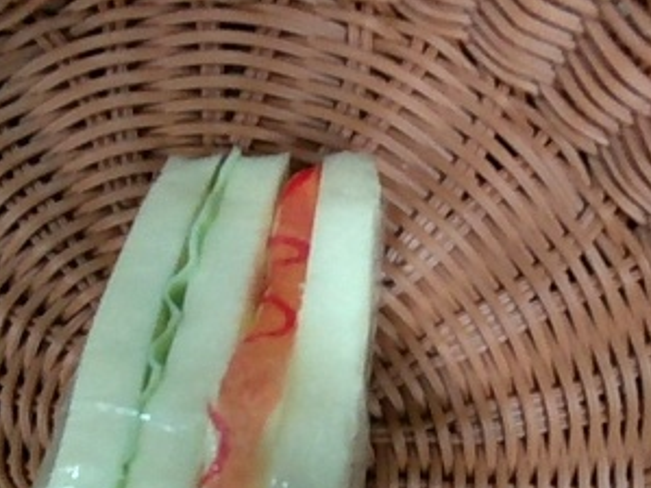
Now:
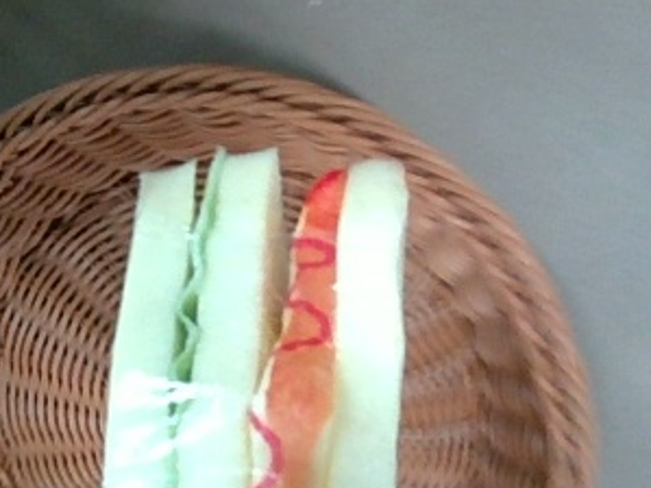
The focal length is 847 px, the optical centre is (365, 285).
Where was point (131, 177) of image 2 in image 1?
[61, 10]
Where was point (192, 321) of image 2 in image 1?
moved
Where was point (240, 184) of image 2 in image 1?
moved
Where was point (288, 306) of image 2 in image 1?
moved
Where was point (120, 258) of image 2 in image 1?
[37, 157]
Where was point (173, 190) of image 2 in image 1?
moved
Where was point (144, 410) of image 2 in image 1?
moved
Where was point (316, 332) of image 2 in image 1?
moved
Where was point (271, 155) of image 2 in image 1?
moved
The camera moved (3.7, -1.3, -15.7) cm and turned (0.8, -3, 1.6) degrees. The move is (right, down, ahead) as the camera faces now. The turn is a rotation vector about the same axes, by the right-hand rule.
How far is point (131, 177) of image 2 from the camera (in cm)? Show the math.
In image 1: (61, 10)
Lens distortion: small
Without the rotation = (61, 10) rotated by (-0.8, 3, -1.6) degrees = (104, 35)
Parallax in y = 35 - 177 = -142 px
Pixels from centre = 35 - 285 = -250 px
Depth = (focal length * move down - pixels from centre * move ahead) / parallax = (847 * (-1.3) - (-250) * (-15.7)) / (-142) = (-1101.1 - 3925) / (-142) = -5026.1 / (-142) = 35.4 cm
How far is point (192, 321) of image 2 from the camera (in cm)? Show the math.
In image 1: it moved, so can't triangulate
Depth by eye: about 12.8 cm
